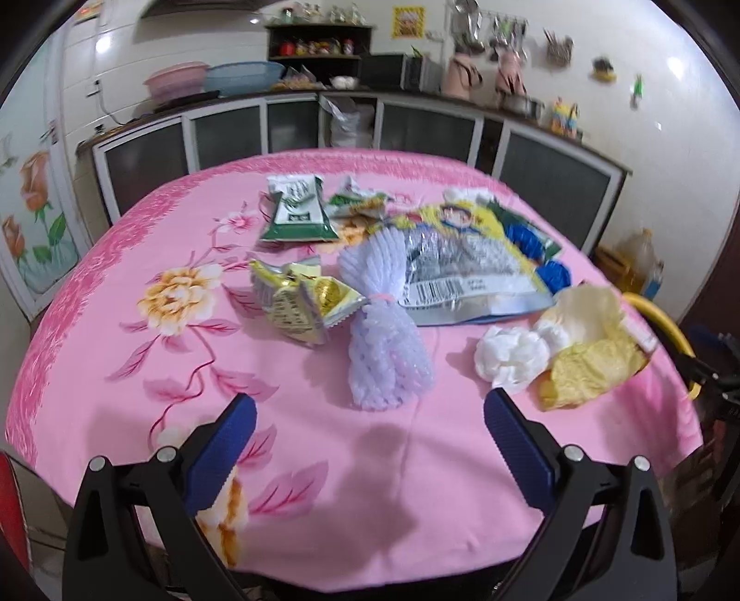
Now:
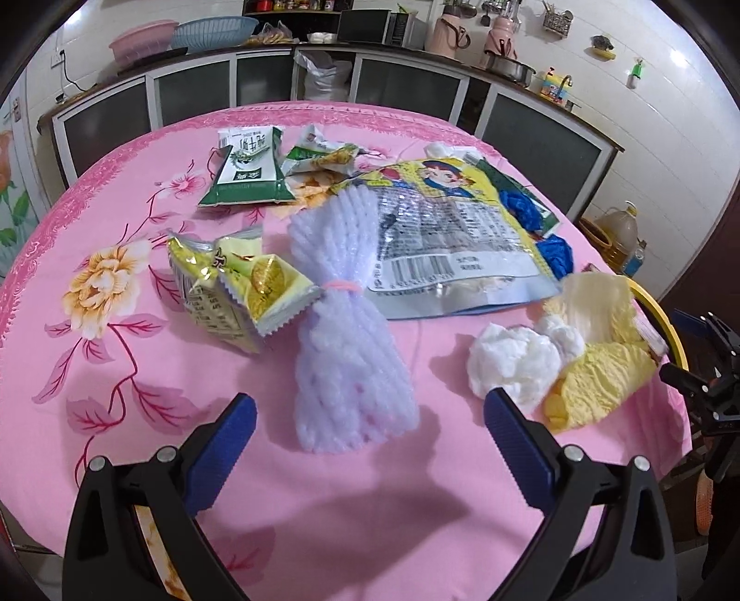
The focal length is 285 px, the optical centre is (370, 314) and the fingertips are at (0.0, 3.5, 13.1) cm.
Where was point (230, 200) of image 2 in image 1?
[287, 237]
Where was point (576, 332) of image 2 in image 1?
[561, 329]
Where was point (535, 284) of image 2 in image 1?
[532, 298]
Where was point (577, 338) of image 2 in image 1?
[561, 333]
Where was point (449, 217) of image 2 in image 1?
[461, 250]
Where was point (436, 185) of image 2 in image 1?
[451, 225]
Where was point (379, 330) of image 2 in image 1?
[409, 328]
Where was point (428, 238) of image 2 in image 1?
[444, 266]
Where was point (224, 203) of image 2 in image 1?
[281, 239]
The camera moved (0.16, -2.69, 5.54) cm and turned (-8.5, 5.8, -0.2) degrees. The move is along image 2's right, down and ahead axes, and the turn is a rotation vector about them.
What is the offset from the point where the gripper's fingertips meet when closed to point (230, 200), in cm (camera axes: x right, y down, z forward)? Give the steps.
In image 1: (287, 237)
Lens distortion: too large to triangulate
Depth by eye ≈ 20.4 cm
Right of the camera ≈ -11.7 cm
Down from the camera ≈ -9.6 cm
From the fingertips = (right, down, depth) - fingertips = (-11.7, -9.6, 20.4) - (0.0, 3.5, 13.1) = (-11.7, -13.1, 7.3) cm
Would closing now pinch that exact spot? no
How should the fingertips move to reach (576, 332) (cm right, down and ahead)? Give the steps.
In image 1: (561, 329)
Lens distortion: large, but it has little effect on this depth
Without the rotation = (561, 329) rotated by (8.5, -5.8, 0.2) degrees = (522, 288)
Parallax in x = 522 - 576 = -54 px
Pixels from centre = 522 - 370 = 152 px
Depth = (focal length * move right - pixels from centre * move ahead) / parallax = (285 * 0.16 - 152 * 5.54) / (-54) = (45.6 - 842.08) / (-54) = -796.48 / (-54) = 14.7 cm
Right of the camera ≈ 13.3 cm
Down from the camera ≈ 1.1 cm
From the fingertips = (right, down, depth) - fingertips = (13.3, 1.1, 14.7) - (0.0, 3.5, 13.1) = (13.3, -2.4, 1.6) cm
Would closing now pinch that exact spot? no
